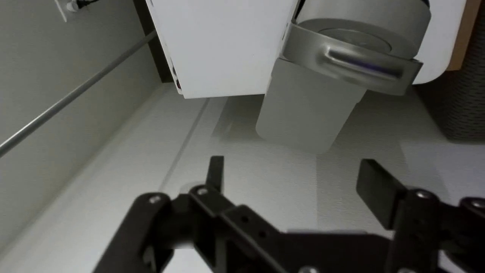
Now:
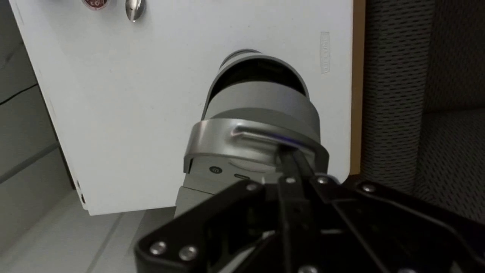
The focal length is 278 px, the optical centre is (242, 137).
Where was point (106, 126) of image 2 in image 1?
[196, 13]
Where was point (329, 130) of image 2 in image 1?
[434, 15]
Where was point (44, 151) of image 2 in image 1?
[143, 41]
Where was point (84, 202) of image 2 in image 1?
[179, 88]
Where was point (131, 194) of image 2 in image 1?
[219, 81]
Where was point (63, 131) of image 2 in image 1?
[159, 19]
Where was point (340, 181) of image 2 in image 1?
[433, 76]
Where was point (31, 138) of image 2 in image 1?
[126, 32]
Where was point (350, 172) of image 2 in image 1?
[448, 67]
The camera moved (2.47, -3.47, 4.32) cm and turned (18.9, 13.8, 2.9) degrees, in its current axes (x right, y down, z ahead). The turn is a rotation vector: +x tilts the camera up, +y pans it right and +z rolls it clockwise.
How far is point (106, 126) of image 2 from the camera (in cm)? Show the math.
In image 1: (196, 13)
Lens distortion: small
Corrected for the turn = (196, 13) rotated by (-18.9, -13.8, -2.9) degrees = (126, 112)
Parallax in x = 126 - 106 = 20 px
Pixels from centre = 126 - 242 = -116 px
Depth = (focal length * move right - pixels from centre * move ahead) / parallax = (278 * 2.47 - (-116) * 4.32) / 20 = (686.66 - (-501.12)) / 20 = 1187.78 / 20 = 59.4 cm
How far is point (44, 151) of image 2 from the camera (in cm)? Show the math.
In image 1: (143, 41)
Lens distortion: small
Corrected for the turn = (143, 41) rotated by (-18.9, -13.8, -2.9) degrees = (64, 138)
Parallax in x = 64 - 44 = 20 px
Pixels from centre = 64 - 242 = -178 px
Depth = (focal length * move right - pixels from centre * move ahead) / parallax = (278 * 2.47 - (-178) * 4.32) / 20 = (686.66 - (-768.96)) / 20 = 1455.62 / 20 = 72.8 cm
